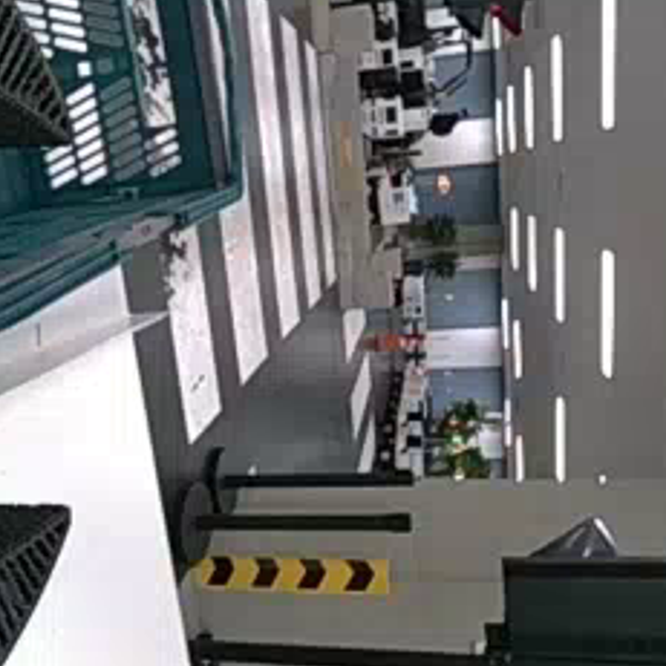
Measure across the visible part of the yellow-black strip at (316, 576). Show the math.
Real size ≈ 76.7 cm
Endpoints: (197, 573), (387, 578)
Apparent size = √((387 − 197)² + (578 − 573)²) = 190 px
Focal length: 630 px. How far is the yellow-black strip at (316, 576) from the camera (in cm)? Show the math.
Depth = focal length × real size / apparent size = 630 × 76.7 / 190 = 254.3 cm
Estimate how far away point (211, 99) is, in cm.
41.4
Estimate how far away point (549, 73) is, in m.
8.373
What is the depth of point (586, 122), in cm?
655.6
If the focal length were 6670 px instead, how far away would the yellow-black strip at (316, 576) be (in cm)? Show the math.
Depth = focal length × real size / apparent size = 6670 × 76.7 / 190 = 2692.6 cm
